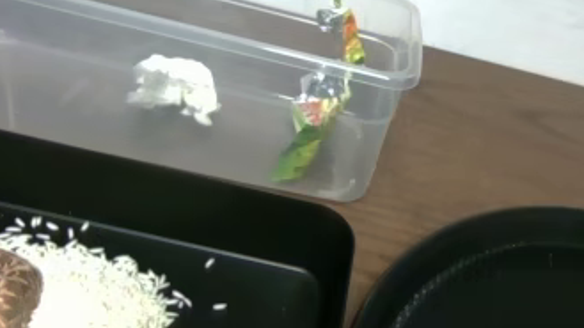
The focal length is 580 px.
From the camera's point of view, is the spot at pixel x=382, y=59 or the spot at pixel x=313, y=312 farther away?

The spot at pixel x=382, y=59

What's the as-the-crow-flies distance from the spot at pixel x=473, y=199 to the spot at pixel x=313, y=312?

About 16 cm

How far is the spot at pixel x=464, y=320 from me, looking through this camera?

About 30 cm

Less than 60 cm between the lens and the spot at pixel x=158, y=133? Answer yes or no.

Yes

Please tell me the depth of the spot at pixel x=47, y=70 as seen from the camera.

About 35 cm

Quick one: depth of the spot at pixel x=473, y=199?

About 40 cm

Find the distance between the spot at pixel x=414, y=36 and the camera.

About 37 cm

